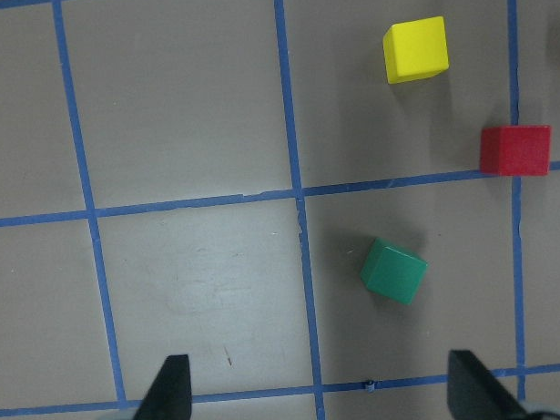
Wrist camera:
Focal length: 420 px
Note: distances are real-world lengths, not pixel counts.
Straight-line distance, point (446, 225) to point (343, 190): 0.123 m.
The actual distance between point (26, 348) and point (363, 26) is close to 0.540 m.
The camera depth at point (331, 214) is 0.477 m.
